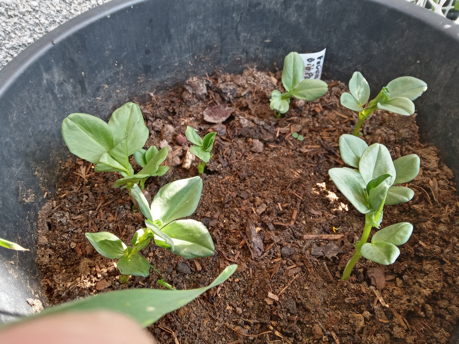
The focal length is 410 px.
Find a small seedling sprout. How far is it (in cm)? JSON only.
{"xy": [375, 195], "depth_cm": 26.2}
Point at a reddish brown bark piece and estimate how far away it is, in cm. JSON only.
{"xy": [217, 113], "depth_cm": 41.1}
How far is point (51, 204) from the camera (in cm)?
33.6
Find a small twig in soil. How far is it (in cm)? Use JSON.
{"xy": [323, 236], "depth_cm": 33.6}
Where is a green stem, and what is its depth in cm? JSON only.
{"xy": [358, 248], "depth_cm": 28.7}
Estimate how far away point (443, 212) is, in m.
0.331
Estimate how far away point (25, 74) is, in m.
0.294
